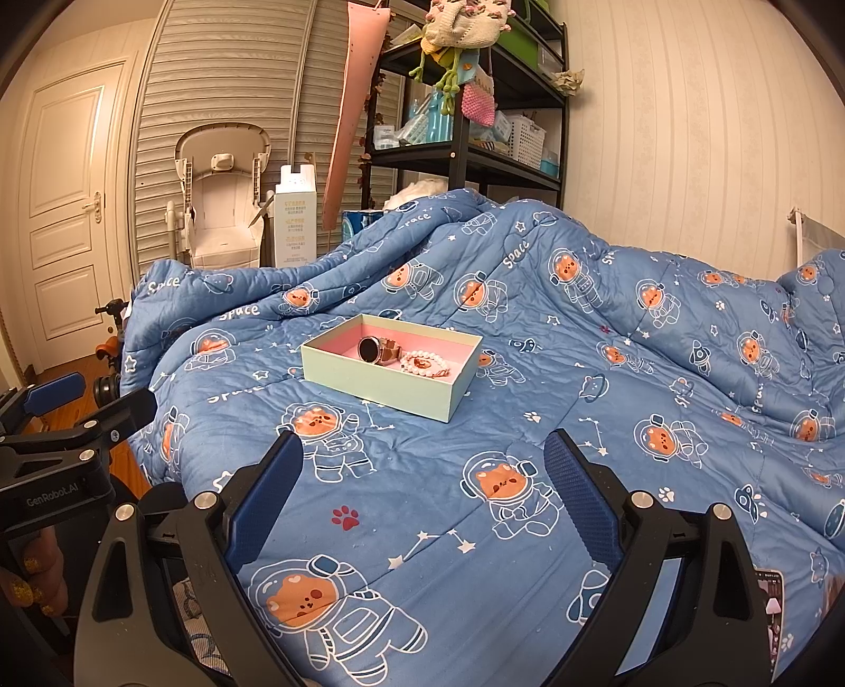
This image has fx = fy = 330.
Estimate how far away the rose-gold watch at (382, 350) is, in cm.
47.5
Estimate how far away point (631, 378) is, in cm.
40.5
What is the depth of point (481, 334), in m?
0.574
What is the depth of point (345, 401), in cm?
36.4
